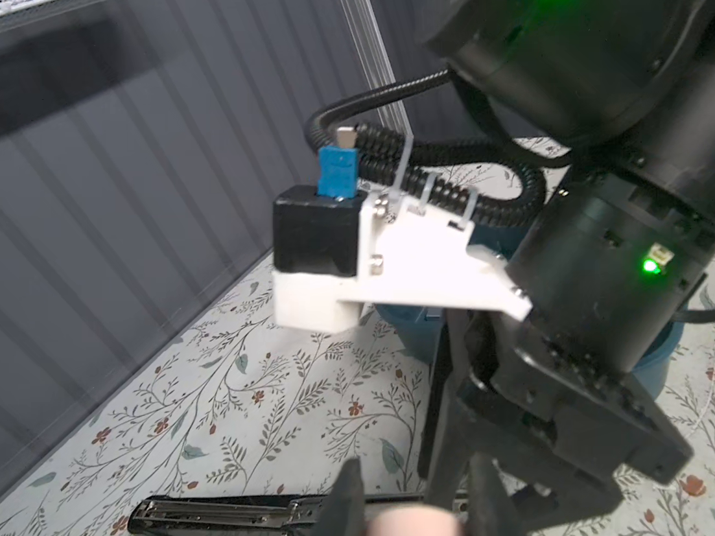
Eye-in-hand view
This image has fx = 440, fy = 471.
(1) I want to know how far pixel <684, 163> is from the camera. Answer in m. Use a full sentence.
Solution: Measured from the camera, pixel <684, 163> is 0.117 m away.
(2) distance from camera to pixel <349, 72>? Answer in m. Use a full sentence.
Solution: In this image, the depth of pixel <349, 72> is roughly 0.799 m.
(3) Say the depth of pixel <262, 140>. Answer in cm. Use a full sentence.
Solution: From the viewpoint of this photo, pixel <262, 140> is 69.7 cm away.
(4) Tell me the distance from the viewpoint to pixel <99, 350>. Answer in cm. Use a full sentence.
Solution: Pixel <99, 350> appears at a camera distance of 58.6 cm.
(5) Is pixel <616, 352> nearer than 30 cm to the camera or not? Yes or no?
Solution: Yes
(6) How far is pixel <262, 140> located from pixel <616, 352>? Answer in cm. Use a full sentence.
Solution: Between pixel <262, 140> and pixel <616, 352>, the distance is 64.3 cm.
